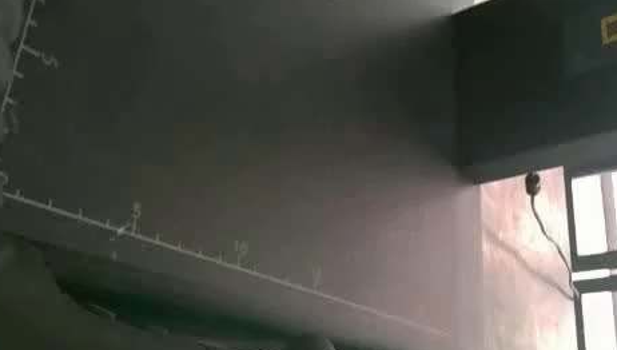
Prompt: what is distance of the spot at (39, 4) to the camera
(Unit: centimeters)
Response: 20 cm

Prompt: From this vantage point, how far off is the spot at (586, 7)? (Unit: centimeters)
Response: 39 cm

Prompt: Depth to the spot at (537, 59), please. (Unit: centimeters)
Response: 40 cm

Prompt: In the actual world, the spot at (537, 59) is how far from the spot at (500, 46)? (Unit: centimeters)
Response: 3 cm

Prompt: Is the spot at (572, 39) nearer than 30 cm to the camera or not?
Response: nope

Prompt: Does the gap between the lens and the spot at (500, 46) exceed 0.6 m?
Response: nope

